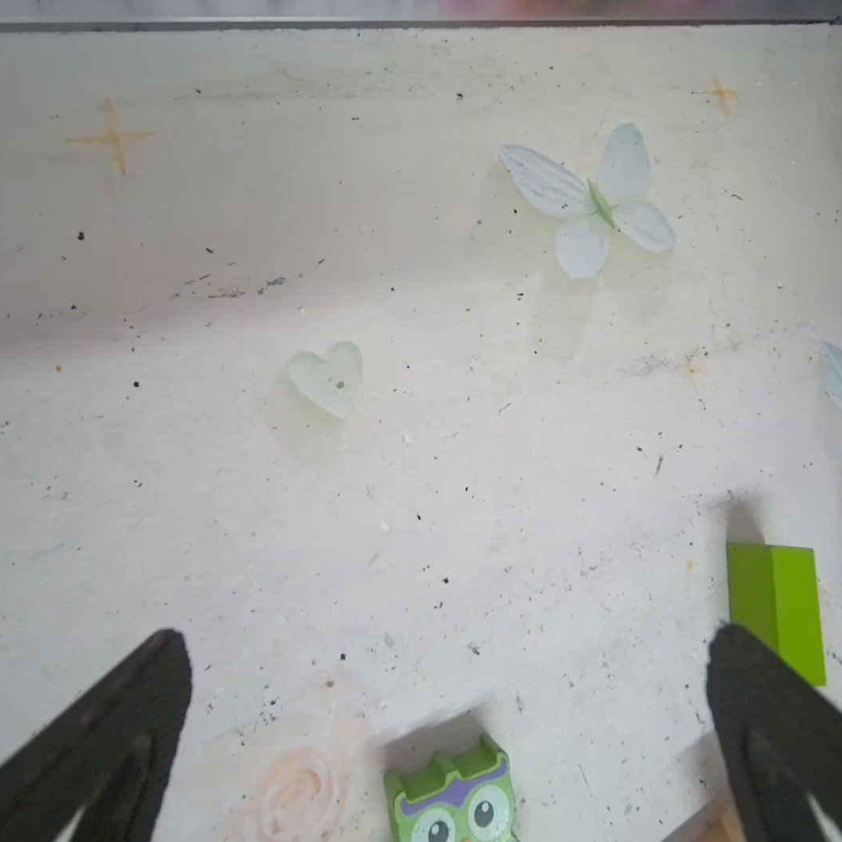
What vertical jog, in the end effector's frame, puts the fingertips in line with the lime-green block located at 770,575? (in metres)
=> 0.123 metres down
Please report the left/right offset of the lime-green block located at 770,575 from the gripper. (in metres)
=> 0.161 metres right
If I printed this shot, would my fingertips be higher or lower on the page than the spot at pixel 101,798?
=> higher
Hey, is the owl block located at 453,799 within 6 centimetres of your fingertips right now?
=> no
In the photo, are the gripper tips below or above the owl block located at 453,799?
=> above
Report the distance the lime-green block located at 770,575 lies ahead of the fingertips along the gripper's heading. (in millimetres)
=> approximately 130 millimetres
